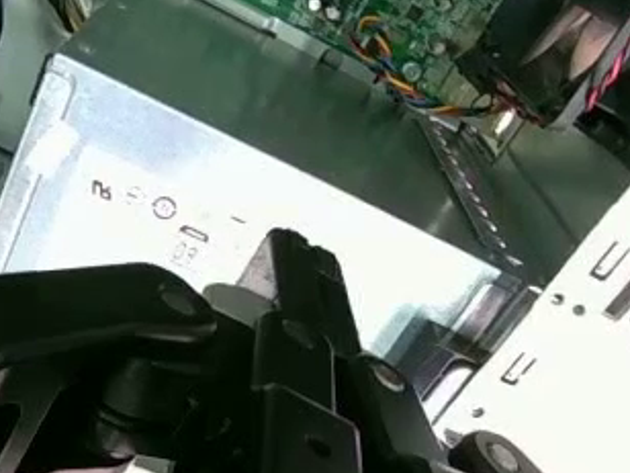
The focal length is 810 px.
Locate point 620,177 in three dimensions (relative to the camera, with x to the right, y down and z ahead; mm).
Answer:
(76, -14, 214)

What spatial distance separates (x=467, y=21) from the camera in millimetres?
341

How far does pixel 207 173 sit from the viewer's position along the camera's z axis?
21.3cm

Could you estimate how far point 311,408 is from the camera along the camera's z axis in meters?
0.10

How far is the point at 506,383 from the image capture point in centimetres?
22.9

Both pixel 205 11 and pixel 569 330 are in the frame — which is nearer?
pixel 569 330

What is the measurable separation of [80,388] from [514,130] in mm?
247

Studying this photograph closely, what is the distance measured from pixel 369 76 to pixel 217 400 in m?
0.27

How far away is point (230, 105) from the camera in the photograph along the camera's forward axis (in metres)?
0.23

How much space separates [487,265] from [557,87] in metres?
0.05

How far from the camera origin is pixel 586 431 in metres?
0.46

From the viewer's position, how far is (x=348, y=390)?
4.76 inches

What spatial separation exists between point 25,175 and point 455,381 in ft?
0.43

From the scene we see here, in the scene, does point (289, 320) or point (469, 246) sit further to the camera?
point (469, 246)

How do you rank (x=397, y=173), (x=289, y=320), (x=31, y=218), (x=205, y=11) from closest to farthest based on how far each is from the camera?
(x=289, y=320), (x=31, y=218), (x=397, y=173), (x=205, y=11)

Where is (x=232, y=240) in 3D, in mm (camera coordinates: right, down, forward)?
(-23, 1, 221)

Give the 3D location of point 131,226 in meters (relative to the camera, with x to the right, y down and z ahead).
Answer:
(-0.050, -0.003, 0.218)

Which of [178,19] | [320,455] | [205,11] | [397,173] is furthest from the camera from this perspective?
[205,11]

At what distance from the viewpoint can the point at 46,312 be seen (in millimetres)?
96

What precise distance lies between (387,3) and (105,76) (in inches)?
6.49

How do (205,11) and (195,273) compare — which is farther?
(205,11)

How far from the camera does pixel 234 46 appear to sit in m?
0.30

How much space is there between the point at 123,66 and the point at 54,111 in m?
0.02
